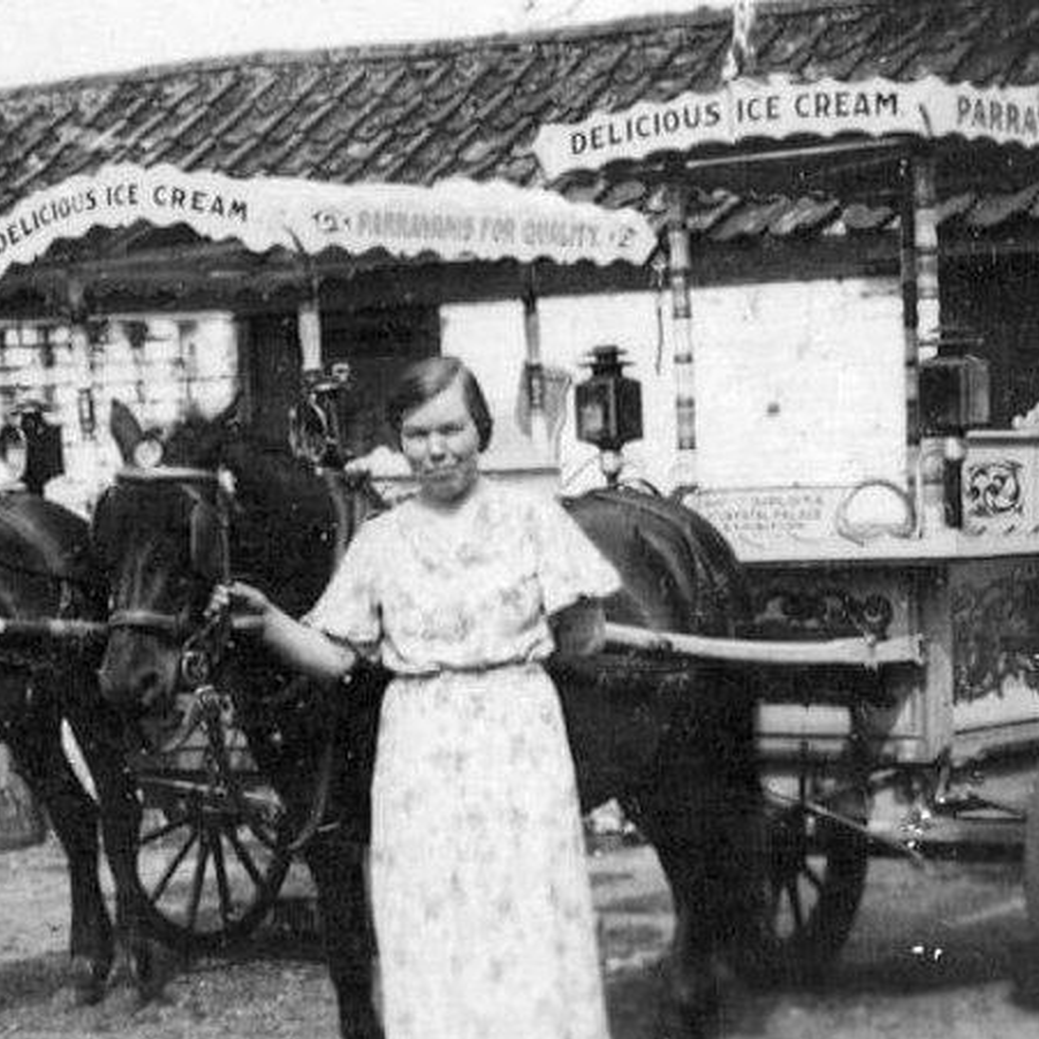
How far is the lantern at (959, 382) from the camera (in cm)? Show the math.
Edges: (954, 329), (954, 435)
Physical size ≈ 31.3 cm
Size in pixels = 435 − 329 = 106 px
Focal length ≈ 1900 px
Depth = focal length × physical size ÷ size in pixels = 1900 × 31.3 ÷ 106 = 561.0 cm
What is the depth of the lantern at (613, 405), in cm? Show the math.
Edges: (606, 344), (610, 452)
Physical size ≈ 37.3 cm
Size in pixels = √((610 − 606)² + (452 − 344)²) = 108 px
Depth = focal length × physical size ÷ size in pixels = 1900 × 37.3 ÷ 108 = 656.2 cm
